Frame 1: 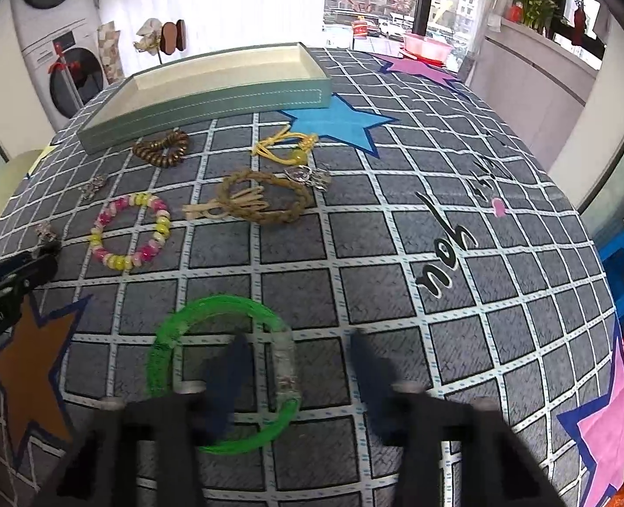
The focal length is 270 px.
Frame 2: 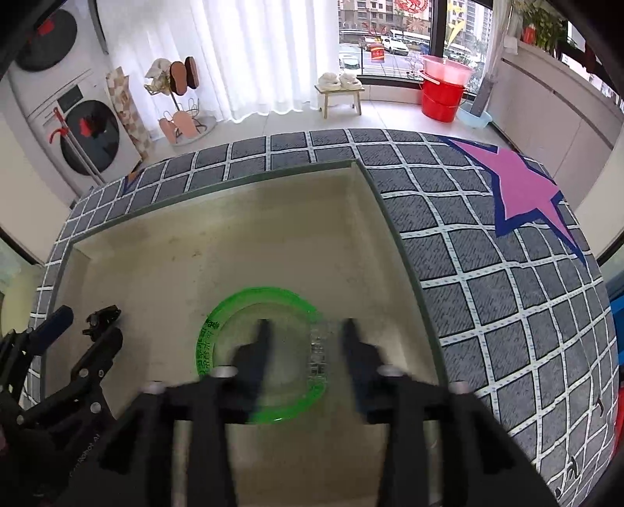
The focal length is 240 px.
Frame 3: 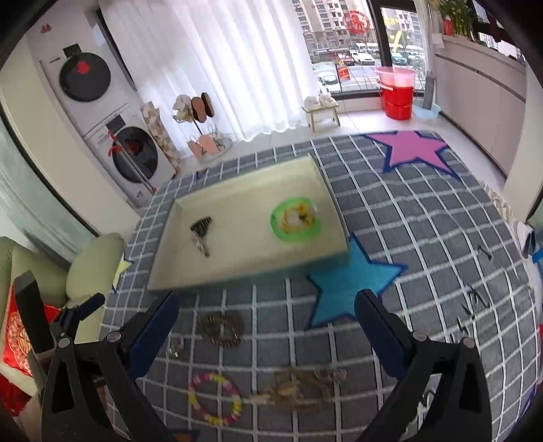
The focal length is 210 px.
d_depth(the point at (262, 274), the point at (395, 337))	17.3 cm
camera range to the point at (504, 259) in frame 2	14.0 cm
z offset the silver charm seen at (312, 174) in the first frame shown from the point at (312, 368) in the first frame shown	7.3 cm
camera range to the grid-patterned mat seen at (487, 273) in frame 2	13.7 cm
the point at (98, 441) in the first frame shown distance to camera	4.1 cm
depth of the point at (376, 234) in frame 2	14.3 cm
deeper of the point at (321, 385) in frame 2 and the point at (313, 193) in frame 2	The point at (313, 193) in frame 2
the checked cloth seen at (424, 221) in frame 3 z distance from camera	22.8 cm
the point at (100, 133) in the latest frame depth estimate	99.8 cm
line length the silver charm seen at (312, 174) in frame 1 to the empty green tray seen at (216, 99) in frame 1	13.8 cm
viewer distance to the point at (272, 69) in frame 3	131.7 cm
